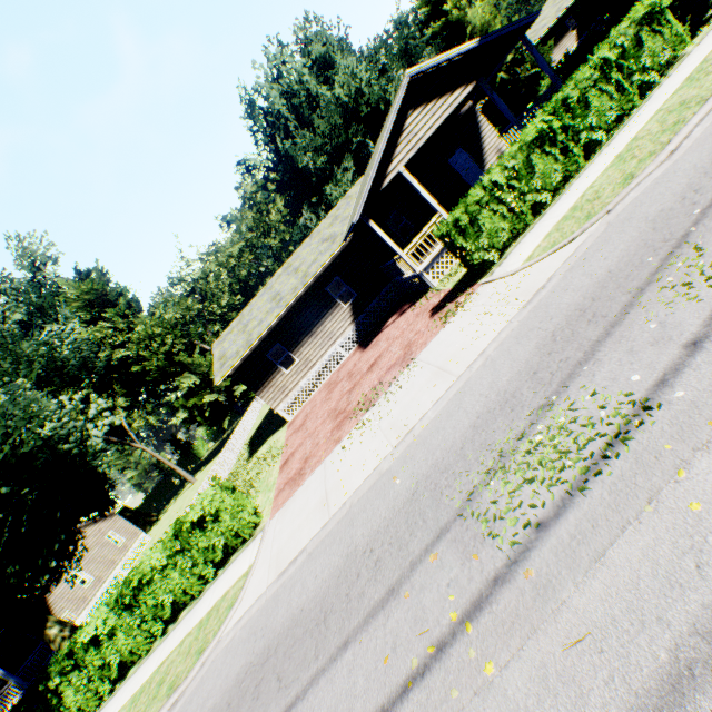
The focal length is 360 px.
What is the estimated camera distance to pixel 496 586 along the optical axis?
3795mm

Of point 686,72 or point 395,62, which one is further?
point 395,62

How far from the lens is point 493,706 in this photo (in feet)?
10.0

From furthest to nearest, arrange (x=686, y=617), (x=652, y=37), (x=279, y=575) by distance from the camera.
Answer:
(x=652, y=37) > (x=279, y=575) > (x=686, y=617)

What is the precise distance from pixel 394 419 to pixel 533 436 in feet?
13.9

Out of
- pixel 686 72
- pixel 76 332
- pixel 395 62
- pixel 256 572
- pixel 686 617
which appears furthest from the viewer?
pixel 395 62

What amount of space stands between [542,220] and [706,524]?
971 cm

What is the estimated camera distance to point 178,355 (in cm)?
4209

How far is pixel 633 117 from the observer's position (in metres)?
10.5

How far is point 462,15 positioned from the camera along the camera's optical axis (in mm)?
20953

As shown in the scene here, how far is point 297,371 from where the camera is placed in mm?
20422

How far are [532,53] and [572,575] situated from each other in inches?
777

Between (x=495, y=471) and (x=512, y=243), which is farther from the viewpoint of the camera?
(x=512, y=243)

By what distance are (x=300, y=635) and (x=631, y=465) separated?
553 centimetres

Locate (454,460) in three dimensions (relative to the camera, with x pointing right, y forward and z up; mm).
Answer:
(1630, 5895, -1722)

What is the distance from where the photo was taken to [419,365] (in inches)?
403

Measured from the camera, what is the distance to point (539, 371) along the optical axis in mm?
5773

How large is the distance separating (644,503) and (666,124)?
9.70 metres

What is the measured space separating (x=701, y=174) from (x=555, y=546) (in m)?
6.80

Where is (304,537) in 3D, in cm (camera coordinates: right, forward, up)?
(-120, 827, -422)

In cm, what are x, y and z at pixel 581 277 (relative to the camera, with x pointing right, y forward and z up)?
(428, 676, 149)

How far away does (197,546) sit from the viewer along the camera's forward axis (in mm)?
11281

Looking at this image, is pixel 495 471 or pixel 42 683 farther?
pixel 42 683
